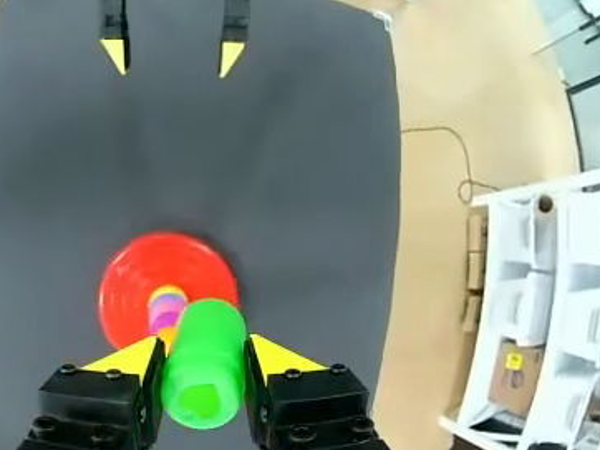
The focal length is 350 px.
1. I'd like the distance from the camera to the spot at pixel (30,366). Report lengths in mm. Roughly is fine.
327
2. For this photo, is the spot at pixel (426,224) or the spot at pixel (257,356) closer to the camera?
spot at pixel (257,356)
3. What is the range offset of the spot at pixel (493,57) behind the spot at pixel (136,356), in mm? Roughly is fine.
1760
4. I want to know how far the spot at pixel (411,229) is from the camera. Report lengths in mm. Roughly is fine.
1482
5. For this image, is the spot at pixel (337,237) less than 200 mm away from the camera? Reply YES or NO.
NO
